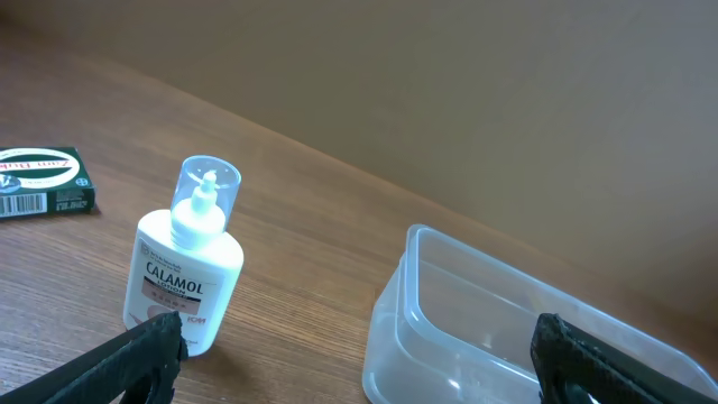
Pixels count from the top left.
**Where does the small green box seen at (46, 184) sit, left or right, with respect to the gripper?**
Left, no doubt.

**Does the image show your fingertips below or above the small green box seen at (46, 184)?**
The fingertips appear below the small green box seen at (46, 184) in the image.

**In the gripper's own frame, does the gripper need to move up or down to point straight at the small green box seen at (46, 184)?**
To aim directly at the small green box seen at (46, 184), the end effector must shift, in its own frame, down.

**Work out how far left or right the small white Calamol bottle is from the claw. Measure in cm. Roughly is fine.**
9 cm left to line up with the small white Calamol bottle.

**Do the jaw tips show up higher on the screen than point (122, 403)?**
Yes.

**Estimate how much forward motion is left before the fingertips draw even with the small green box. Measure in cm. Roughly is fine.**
Close to 18 cm.

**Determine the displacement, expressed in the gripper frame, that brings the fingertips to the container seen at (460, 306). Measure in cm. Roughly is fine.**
The fingertips will meet the container seen at (460, 306) after a gripper-frame move of 10 cm right, 18 cm down and 21 cm forward.

